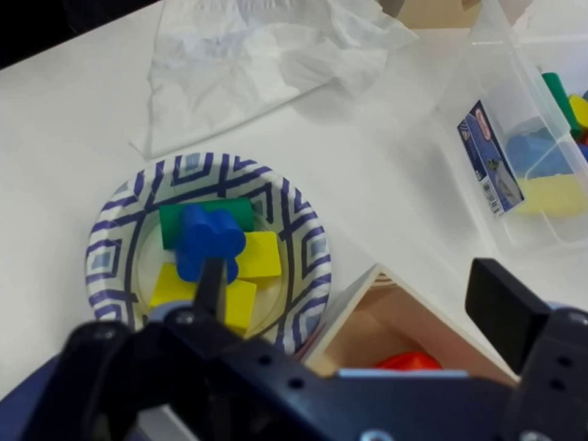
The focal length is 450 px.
Question: Is a patterned bowl visible? True or false?
Answer: True.

Question: Give me the depth of the blue block at (209, 239). Measure in cm. Just the number.
Answer: 25.0

